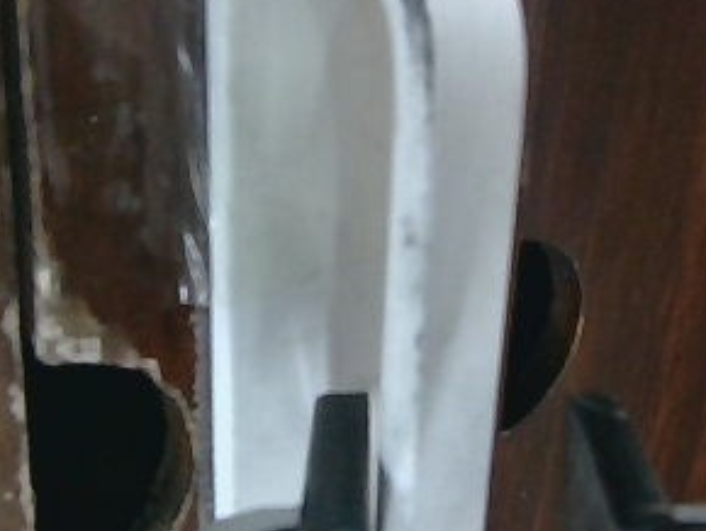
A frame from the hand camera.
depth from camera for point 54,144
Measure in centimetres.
That's 13.0 centimetres.
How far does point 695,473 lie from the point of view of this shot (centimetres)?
24.7 centimetres, roughly.
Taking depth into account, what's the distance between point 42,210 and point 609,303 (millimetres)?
About 111 millimetres apart.
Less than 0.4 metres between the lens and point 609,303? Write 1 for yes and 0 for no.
1
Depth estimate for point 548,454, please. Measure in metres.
About 0.214 metres.
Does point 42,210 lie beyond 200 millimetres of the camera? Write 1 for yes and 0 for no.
0
